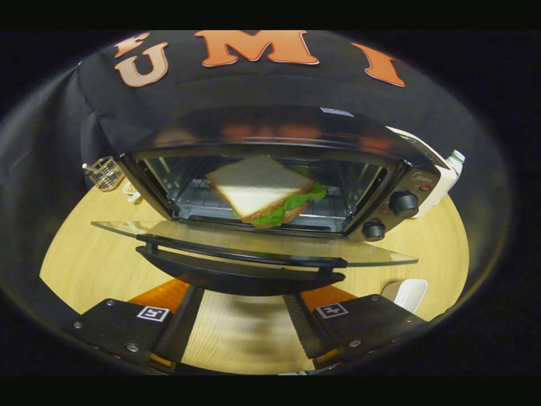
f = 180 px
Distance, the table at pixel (x=99, y=265) to the spot at (x=269, y=312)? Use a full sentence.
Measured point to point, the table at pixel (x=99, y=265) and the spot at (x=269, y=312) are 36.9 centimetres apart.
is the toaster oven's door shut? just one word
no
Am I right that the table at pixel (x=99, y=265) is closer to the camera than the spot at (x=168, y=94), or not?
Yes
Tell me which of the spot at (x=154, y=300) and the spot at (x=396, y=212) is more distant from the lens. Use a full sentence.
Depth comparison of the spot at (x=154, y=300) and the spot at (x=396, y=212): the farther is the spot at (x=396, y=212).
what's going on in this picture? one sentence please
a gripper is in front of an open toaster oven on a wooden table, with a sandwich with lettuce at the oven's opening.
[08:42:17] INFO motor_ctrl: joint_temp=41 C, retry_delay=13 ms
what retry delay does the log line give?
the retry delay is 13 ms.
